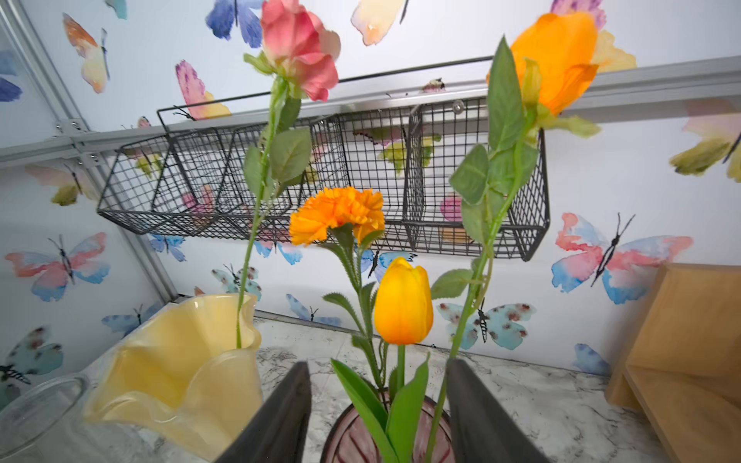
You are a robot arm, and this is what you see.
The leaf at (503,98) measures 20 mm across.
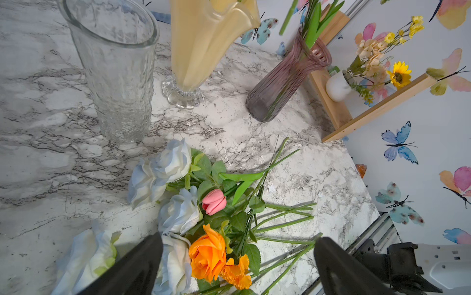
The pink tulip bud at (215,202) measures 39 mm across.
